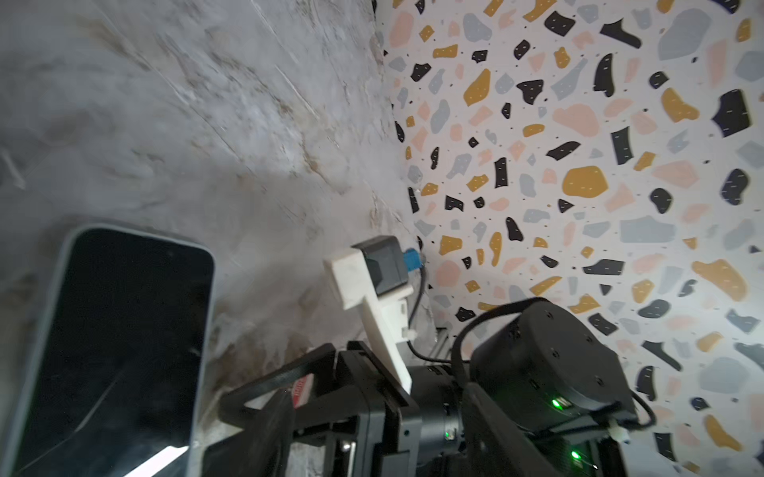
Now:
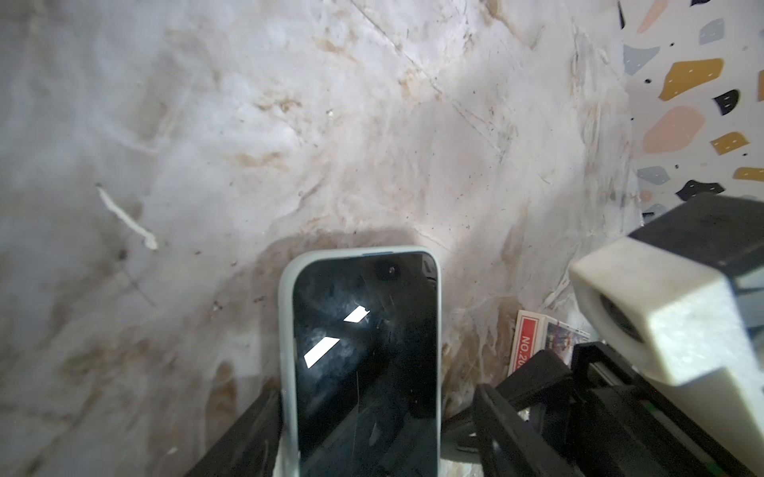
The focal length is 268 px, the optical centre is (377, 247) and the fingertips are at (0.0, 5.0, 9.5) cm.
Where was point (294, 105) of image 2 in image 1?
[158, 160]
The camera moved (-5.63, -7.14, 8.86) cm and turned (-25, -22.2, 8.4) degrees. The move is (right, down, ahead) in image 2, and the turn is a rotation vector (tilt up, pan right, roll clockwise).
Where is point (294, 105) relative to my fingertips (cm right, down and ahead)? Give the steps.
In image 1: (158, 160)
Lens distortion: small
With the camera's turn undone = (158, 160) rotated by (25, 22.2, -8.4) degrees = (251, 70)
Disparity in x = 251 − 294 = -43 px
Pixels from centre = 251 − 377 = -126 px
Depth = (focal length × move right − pixels from centre × move ahead) / disparity = (268 × (-5.63) − (-126) × 8.86) / (-43) = (-1508.84 − (-1116.36)) / (-43) = -392.48 / (-43) = 9.1 cm
Right of the camera ≈ -2.8 cm
Down from the camera ≈ -4.5 cm
From the fingertips = (right, down, depth) − fingertips = (-2.8, -4.5, 9.1) − (0.0, 5.0, 9.5) = (-2.8, -9.5, -0.4) cm
Would closing now pinch that exact spot? no
